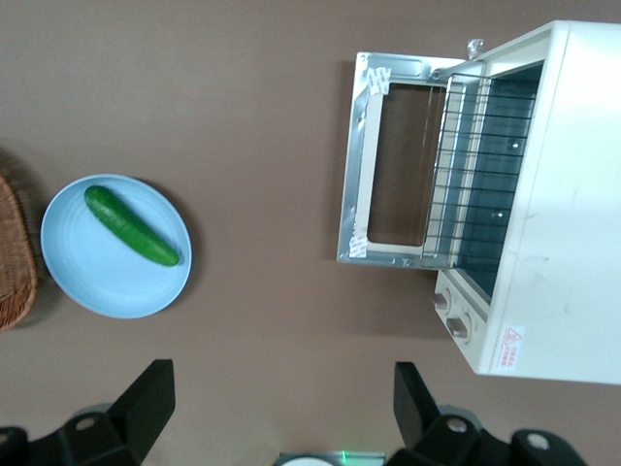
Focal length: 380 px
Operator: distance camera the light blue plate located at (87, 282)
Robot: ~59.3 cm.
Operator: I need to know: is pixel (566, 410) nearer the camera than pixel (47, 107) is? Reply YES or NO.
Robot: NO.
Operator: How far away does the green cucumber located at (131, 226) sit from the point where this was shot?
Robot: ~54.2 cm.
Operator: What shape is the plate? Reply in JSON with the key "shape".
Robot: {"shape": "round"}
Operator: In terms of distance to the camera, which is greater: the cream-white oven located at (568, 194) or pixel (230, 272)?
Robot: Pixel (230, 272).
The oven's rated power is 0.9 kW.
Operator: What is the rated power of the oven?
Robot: 0.9 kW
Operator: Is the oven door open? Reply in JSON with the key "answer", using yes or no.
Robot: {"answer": "yes"}
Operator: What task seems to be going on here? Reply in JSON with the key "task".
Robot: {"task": "moving food between a dish and a toaster oven"}
